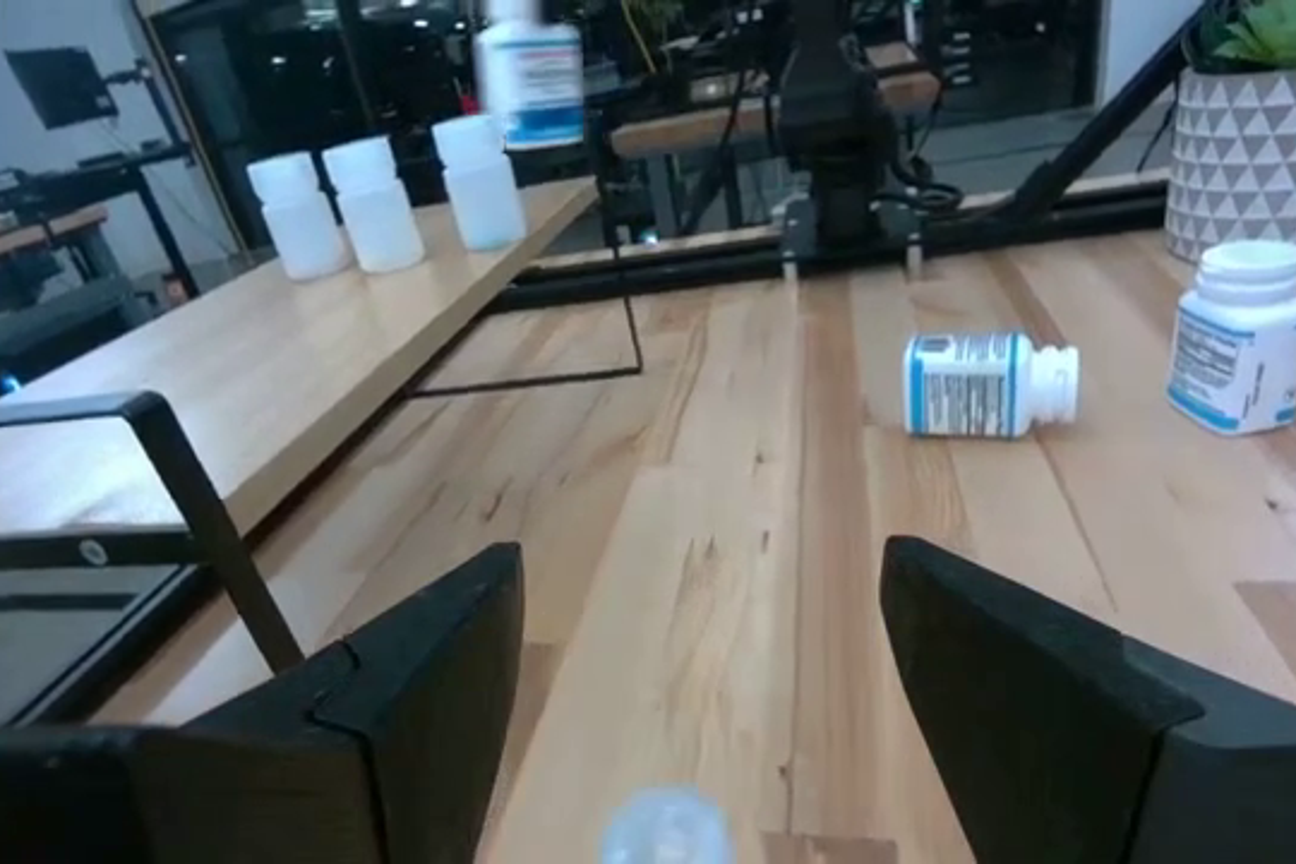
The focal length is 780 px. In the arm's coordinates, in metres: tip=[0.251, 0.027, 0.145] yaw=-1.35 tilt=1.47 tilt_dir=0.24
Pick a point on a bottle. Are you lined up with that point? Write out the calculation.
Bottle: pixel (987, 385)
Where the gripper would land if it went straight down: below the image
Gap right in the image ≈ 0.156 m
Gap up in the image ≈ 0.282 m
Image right, in the arm's axes = (cos(yaw), sin(yaw)) = (cos(-1.35), sin(-1.35)) = (0.219, -0.976)
Image up, in the arm's axes = (-sin(yaw), cos(yaw)) = (0.976, 0.219)
Move = gap right × image right + gap up × image up = 0.156 × (0.219, -0.976) + 0.282 × (0.976, 0.219) = (0.309, -0.090) m
Target = tip + move = (0.251, 0.027) + (0.309, -0.090) = (0.560, -0.063) m
Distance to move = √(0.309² + (-0.090)²) = 0.322 m
Lined up (within 0.02 m)? 0.322 ≥ 0.02, so no
